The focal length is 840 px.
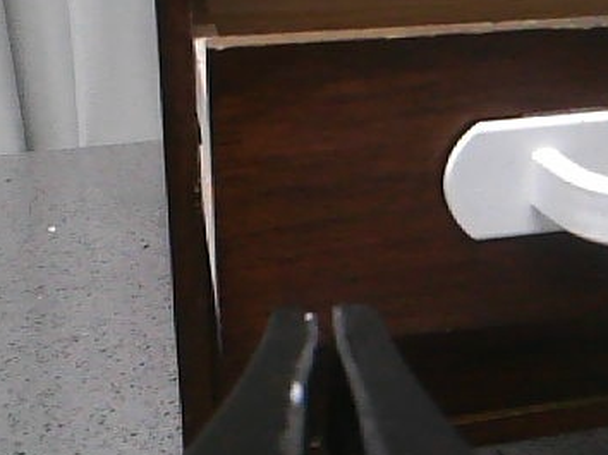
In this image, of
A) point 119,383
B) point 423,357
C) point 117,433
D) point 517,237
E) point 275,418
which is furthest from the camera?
point 119,383

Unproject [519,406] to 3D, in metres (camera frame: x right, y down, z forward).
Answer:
(0.089, 0.073, 0.361)

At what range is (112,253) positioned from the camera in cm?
58.1

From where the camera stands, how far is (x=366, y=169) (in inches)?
7.63

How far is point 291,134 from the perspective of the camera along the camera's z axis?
188 millimetres

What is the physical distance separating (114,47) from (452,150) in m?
0.648

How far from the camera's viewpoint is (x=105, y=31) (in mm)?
780

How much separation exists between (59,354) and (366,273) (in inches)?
11.64

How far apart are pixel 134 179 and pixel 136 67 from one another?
0.445 feet

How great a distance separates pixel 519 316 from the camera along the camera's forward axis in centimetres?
21.7

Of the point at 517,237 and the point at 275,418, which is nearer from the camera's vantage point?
the point at 275,418

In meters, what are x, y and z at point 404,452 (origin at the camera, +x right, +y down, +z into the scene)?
(0.009, 0.020, 0.080)

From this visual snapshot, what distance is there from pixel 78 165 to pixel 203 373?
0.480 meters

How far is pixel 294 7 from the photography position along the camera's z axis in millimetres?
279

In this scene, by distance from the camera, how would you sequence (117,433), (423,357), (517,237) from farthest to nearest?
(117,433)
(423,357)
(517,237)

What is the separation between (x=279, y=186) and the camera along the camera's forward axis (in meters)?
0.193

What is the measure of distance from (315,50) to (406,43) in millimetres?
21

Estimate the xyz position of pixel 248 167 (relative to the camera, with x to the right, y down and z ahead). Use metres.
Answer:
(-0.013, -0.013, 0.190)

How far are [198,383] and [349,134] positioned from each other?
16.7 centimetres

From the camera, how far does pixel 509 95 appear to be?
0.192 m

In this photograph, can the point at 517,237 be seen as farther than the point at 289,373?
Yes

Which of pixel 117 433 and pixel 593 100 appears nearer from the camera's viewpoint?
pixel 593 100

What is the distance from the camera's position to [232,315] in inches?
8.15
